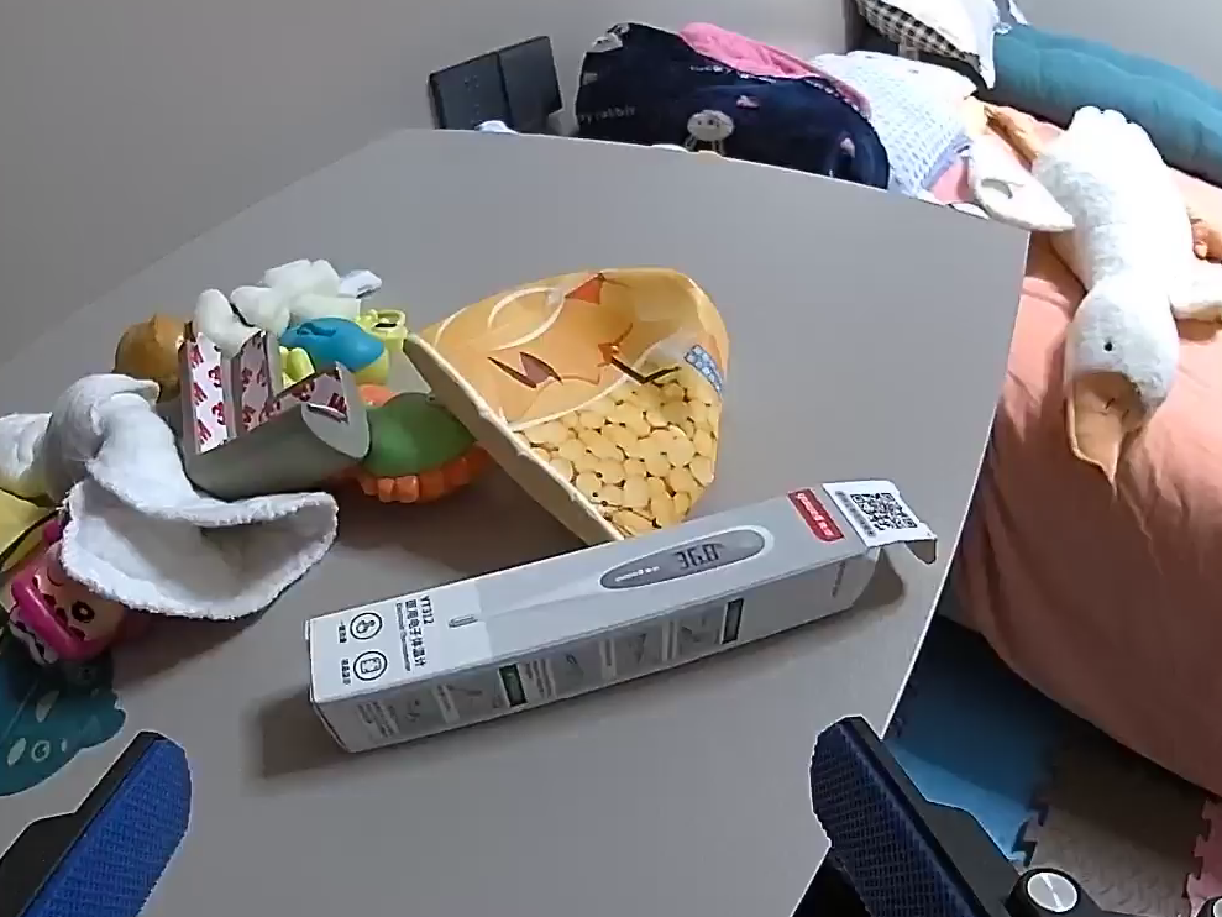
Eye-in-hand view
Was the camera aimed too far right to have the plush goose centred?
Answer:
no
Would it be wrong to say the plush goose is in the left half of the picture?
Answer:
yes
